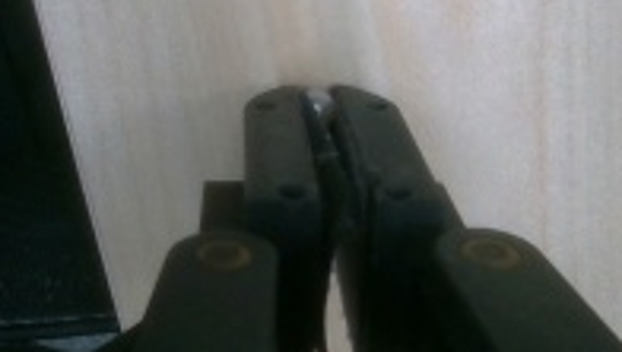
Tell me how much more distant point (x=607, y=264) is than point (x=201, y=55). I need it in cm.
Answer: About 2.1 cm.
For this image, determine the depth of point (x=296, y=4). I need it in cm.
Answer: About 10.1 cm.
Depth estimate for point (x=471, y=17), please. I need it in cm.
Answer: About 10.3 cm.
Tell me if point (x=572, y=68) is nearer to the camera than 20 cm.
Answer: Yes.
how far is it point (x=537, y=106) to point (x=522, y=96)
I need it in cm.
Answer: About 0.3 cm.
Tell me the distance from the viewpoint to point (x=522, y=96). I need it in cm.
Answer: About 11.0 cm.
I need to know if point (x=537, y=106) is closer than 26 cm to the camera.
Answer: Yes.
